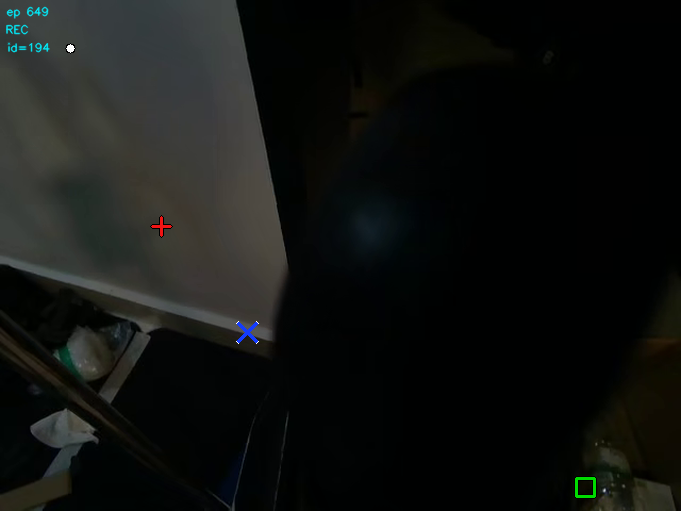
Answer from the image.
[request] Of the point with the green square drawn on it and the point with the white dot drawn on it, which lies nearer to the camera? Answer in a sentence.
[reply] The point with the white dot drawn on it is closer to the camera.
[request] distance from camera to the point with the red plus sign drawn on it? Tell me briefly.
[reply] Close to 542 mm.
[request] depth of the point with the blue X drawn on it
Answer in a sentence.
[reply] I'd estimate 711 mm.
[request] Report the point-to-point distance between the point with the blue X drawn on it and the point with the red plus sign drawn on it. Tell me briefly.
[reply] approx 248 mm
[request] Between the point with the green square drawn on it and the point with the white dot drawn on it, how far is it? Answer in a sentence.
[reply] I get 789 mm.
